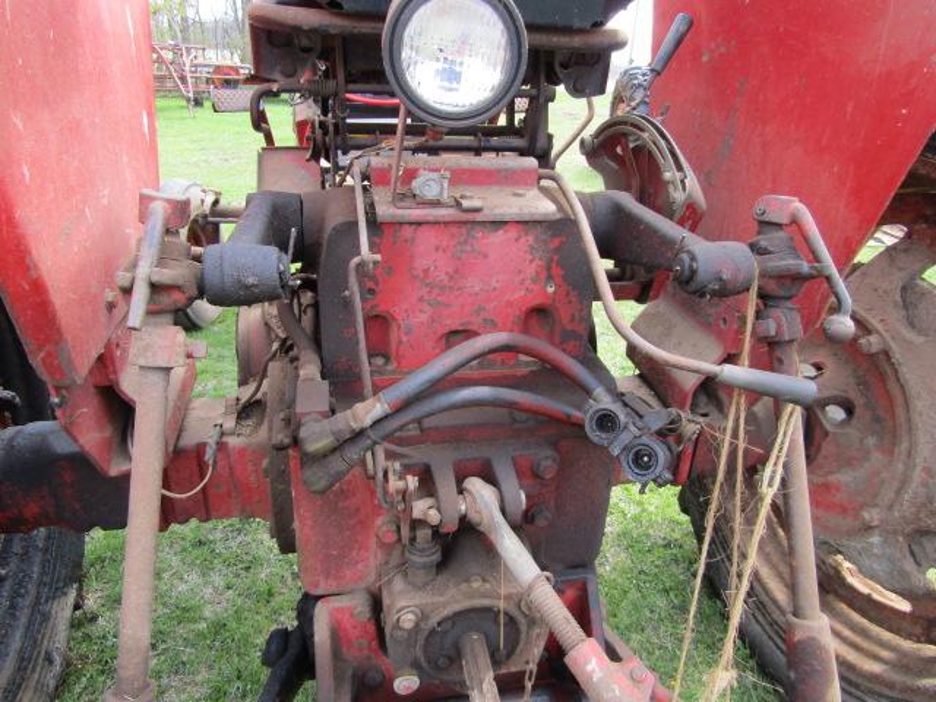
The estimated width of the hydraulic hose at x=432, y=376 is 1 inch.
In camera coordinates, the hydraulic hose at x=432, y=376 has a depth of 46 inches.
